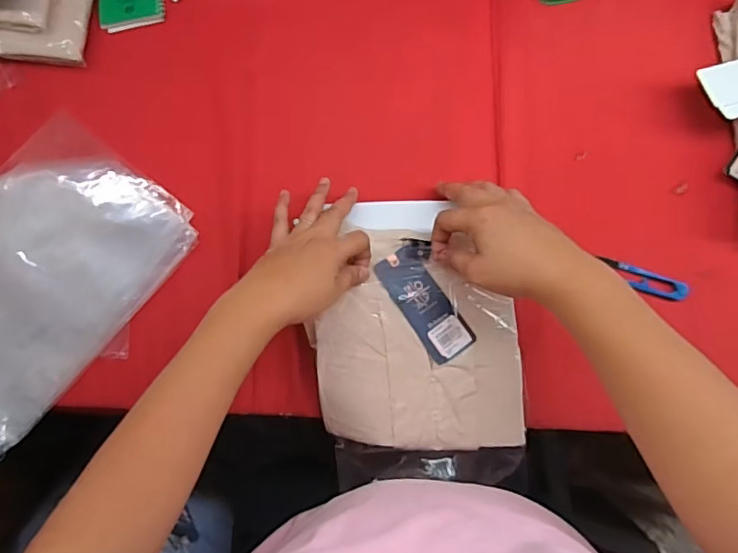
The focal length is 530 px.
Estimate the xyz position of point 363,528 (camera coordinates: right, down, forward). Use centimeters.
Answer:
(-0.6, 17.4, 37.5)

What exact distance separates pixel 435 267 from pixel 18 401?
489 mm

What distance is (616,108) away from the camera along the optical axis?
0.597 meters

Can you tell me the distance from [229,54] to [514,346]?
1.536 ft

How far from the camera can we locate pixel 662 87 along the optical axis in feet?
1.911

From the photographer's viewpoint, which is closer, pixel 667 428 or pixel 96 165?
pixel 667 428

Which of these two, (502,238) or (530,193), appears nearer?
(502,238)

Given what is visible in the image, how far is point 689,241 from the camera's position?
61.3 centimetres

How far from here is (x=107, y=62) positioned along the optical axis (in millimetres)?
608

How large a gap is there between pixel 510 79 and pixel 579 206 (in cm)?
16.3

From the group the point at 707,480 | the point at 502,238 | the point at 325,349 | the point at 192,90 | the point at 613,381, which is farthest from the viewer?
the point at 192,90

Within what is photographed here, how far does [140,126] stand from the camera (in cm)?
59.1

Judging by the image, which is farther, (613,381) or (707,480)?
(613,381)

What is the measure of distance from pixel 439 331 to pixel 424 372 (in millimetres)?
45

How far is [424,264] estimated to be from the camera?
561 millimetres

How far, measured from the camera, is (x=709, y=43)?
1.991 ft

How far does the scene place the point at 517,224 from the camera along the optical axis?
47.0 centimetres

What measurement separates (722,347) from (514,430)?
24.1cm

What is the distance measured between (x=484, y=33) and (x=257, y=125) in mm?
283

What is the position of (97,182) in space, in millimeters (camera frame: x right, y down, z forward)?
(-322, -111, 584)

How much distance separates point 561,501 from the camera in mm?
1243

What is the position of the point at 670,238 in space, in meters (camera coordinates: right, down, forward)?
(0.320, -0.043, 0.616)

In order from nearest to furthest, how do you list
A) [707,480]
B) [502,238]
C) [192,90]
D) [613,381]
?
[707,480] < [613,381] < [502,238] < [192,90]
